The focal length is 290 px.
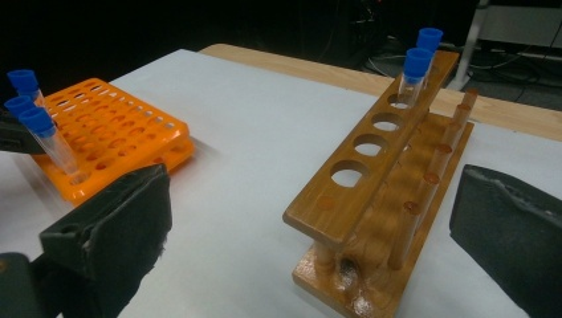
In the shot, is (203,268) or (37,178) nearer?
(203,268)

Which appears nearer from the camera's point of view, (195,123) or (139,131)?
(139,131)

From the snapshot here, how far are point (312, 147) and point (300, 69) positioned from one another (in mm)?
251

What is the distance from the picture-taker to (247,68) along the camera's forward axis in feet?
1.660

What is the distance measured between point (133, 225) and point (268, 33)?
5.441 feet

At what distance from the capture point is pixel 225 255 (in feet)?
0.770

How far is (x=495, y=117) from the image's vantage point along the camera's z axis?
0.359m

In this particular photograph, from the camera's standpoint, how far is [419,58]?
0.602ft

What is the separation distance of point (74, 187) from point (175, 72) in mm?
339

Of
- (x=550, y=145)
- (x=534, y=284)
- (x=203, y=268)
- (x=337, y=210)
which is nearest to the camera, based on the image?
(x=534, y=284)

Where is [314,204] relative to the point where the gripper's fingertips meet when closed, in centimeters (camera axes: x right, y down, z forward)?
(1.0, 1.8, 4.3)

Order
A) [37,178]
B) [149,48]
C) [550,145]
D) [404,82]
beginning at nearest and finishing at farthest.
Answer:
[404,82] < [550,145] < [37,178] < [149,48]

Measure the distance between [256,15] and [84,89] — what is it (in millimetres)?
1320

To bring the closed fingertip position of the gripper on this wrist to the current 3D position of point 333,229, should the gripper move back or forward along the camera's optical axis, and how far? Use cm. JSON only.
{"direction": "forward", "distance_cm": 2.9}

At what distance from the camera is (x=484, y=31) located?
136.4 cm

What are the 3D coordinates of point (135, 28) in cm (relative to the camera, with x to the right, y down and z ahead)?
(-55.5, -49.9, 109.7)

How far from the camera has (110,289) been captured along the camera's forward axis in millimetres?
62

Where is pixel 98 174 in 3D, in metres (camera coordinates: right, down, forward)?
(-0.161, 0.014, 0.254)

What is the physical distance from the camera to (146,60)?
3.872 ft

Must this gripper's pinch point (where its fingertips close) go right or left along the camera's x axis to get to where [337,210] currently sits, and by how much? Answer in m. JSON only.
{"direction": "right", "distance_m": 0.021}

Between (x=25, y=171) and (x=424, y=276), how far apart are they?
0.444 m

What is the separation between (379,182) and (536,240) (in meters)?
0.104

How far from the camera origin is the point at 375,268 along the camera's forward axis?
196 millimetres

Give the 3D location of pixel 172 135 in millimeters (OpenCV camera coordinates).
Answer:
(-108, -23, 288)

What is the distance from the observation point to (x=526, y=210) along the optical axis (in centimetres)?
6.2

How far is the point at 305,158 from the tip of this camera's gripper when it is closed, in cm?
20.0

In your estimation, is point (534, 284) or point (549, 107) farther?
point (549, 107)
